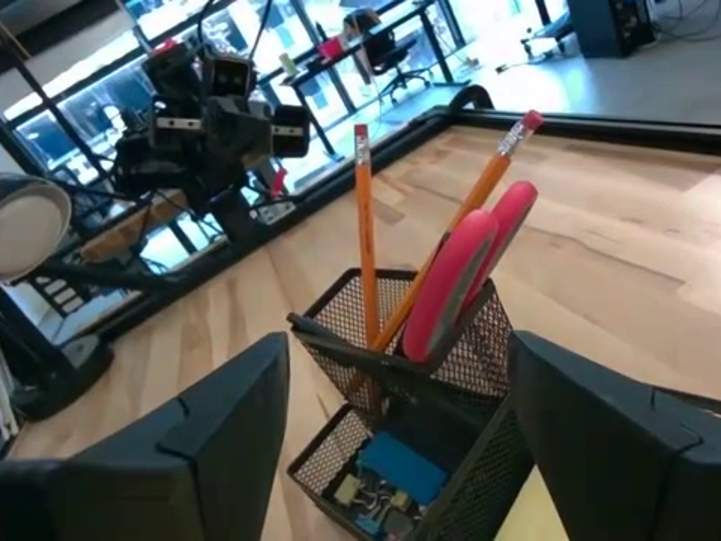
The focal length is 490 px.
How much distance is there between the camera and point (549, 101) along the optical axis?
131.87 inches

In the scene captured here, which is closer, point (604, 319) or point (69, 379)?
point (604, 319)

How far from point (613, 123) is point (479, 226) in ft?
1.27

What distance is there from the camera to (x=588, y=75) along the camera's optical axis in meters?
3.39

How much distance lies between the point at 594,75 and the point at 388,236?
3.44 m

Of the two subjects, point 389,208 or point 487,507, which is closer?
point 487,507

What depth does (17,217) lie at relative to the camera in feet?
1.74

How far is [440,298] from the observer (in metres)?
0.18

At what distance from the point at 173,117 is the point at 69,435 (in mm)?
364

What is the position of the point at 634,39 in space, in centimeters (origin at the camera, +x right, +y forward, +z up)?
(185.9, 327.1, 156.2)

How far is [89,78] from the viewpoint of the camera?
2.62 metres

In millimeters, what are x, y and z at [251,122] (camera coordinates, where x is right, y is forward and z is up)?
(-118, 532, 161)

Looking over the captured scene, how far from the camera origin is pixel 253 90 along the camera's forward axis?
0.57 metres

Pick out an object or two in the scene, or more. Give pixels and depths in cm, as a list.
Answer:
- red-handled scissors (470, 263): 17.9 cm

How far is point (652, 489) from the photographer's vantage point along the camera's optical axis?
0.208 feet

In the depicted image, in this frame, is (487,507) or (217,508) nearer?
(217,508)

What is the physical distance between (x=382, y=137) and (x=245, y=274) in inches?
13.43

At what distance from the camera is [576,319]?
319 mm
